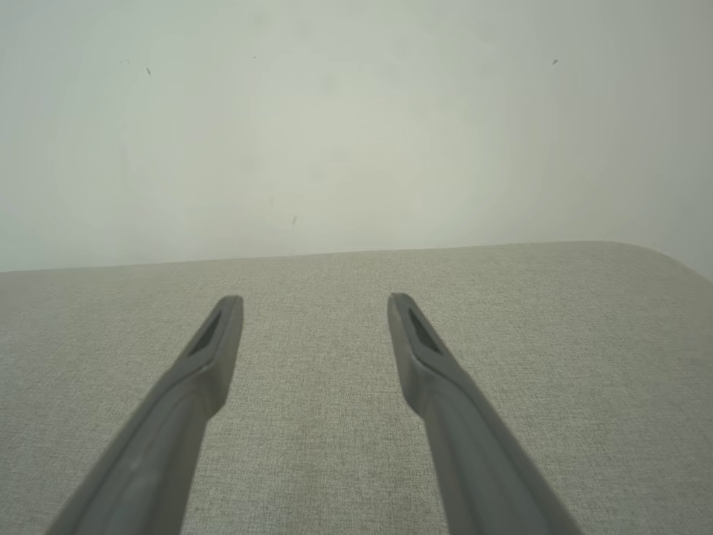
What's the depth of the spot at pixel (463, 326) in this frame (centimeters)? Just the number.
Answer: 30.1
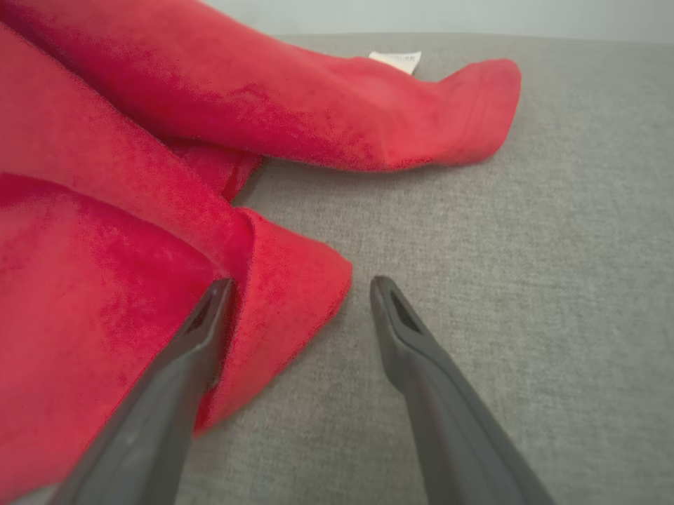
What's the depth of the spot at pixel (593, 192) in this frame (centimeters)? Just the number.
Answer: 14.3
